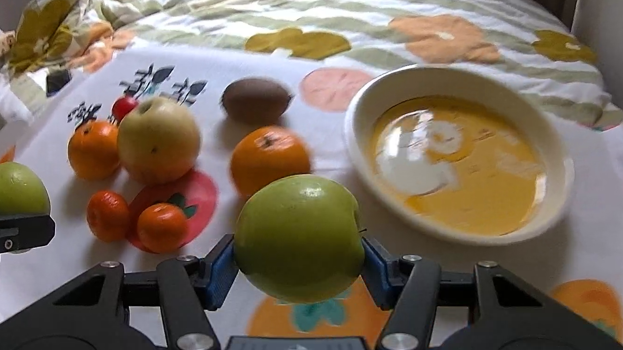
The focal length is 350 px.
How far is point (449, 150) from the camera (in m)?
0.284
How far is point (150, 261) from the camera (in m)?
0.237
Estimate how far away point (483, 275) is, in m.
0.080
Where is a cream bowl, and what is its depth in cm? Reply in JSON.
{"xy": [404, 84], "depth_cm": 32.2}
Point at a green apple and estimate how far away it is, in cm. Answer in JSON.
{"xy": [297, 240], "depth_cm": 11.1}
